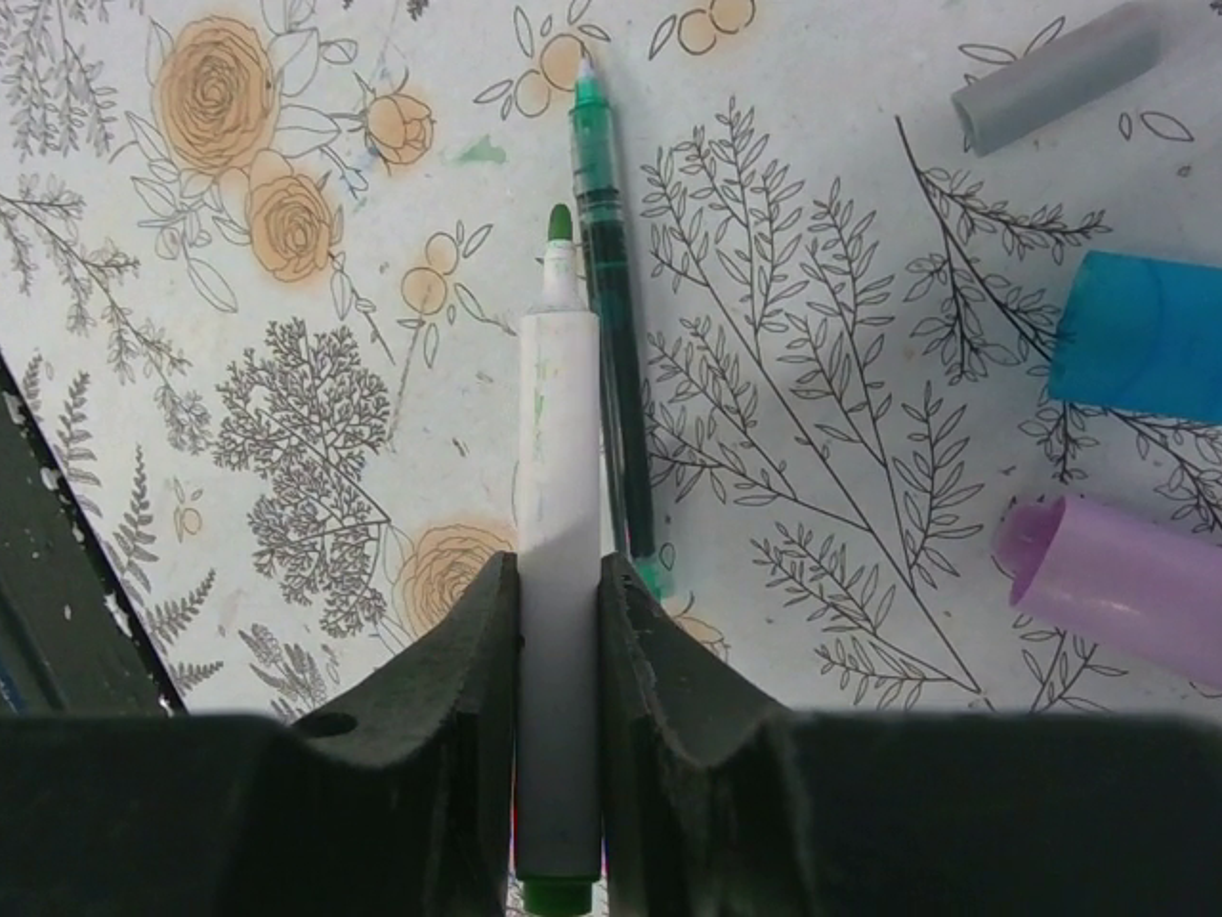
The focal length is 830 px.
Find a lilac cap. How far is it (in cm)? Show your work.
Pixel: (1182, 602)
Opposite edges: (1121, 650), (1169, 531)
Size in the image = √((1169 - 1121)² + (650 - 531)²) = 128 px
Actual size ≈ 2.2 cm
Distance from the camera = focal length · actual size / size in the image = 830 · 2.2 / 128 = 14.3 cm
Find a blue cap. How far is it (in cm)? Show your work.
Pixel: (1177, 329)
Opposite edges: (1162, 414), (1185, 265)
Size in the image = √((1185 - 1162)² + (414 - 265)²) = 151 px
Actual size ≈ 2.5 cm
Distance from the camera = focal length · actual size / size in the image = 830 · 2.5 / 151 = 13.7 cm
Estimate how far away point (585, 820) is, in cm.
11.7
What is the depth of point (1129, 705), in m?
0.161
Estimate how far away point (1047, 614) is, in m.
0.149
